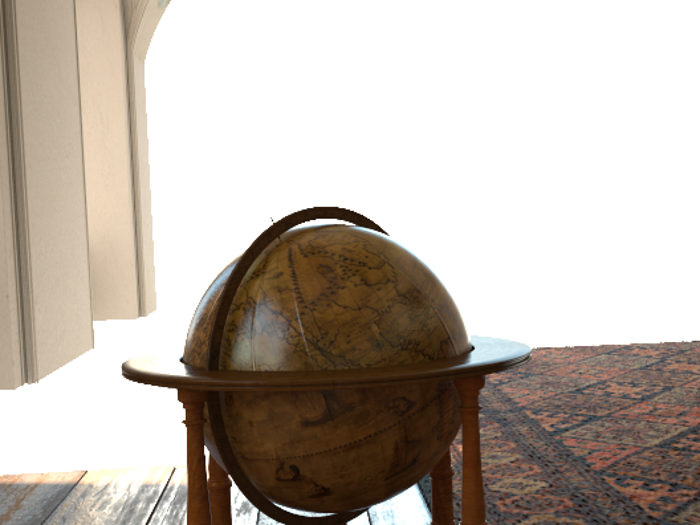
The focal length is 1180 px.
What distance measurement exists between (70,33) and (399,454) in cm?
1132

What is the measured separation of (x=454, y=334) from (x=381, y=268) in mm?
302

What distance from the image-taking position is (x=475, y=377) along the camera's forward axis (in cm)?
330

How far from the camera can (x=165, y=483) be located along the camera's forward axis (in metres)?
6.45

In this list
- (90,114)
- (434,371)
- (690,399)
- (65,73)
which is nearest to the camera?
(434,371)

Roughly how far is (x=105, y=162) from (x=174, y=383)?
51.3 ft

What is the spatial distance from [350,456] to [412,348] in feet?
1.17

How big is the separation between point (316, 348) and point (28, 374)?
8318 mm

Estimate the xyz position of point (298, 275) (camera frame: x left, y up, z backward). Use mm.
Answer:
(145, -37, -3382)

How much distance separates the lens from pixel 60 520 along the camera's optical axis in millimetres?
5708

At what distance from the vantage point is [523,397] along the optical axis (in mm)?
8814

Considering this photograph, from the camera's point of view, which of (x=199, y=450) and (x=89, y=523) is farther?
(x=89, y=523)

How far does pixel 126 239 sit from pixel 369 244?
1534cm

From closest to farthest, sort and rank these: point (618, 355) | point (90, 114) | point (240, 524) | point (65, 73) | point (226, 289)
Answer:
point (226, 289) → point (240, 524) → point (618, 355) → point (65, 73) → point (90, 114)

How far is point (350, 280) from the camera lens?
11.0 feet

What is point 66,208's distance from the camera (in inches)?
511

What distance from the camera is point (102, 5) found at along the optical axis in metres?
18.3

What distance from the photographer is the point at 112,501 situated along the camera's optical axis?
19.9ft

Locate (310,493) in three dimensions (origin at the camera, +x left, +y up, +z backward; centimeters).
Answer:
(11, -68, -343)

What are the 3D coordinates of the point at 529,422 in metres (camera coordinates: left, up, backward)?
(-1.20, -1.06, -7.74)

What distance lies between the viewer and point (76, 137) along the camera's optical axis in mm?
13740

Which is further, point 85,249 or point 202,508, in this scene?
point 85,249

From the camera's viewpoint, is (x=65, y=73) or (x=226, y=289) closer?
(x=226, y=289)
